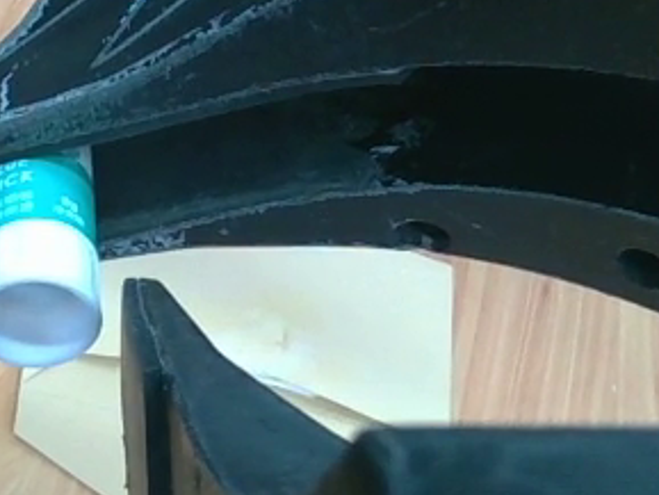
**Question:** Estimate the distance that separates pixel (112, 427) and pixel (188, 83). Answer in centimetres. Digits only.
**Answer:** 28.6

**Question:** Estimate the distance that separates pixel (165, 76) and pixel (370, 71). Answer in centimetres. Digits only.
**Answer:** 2.9

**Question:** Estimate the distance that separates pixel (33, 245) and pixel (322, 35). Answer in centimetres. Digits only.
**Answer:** 5.0

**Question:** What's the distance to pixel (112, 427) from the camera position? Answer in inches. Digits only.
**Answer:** 15.8

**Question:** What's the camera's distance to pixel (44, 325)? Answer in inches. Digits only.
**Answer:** 5.3

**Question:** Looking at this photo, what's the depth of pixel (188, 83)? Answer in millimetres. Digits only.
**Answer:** 141

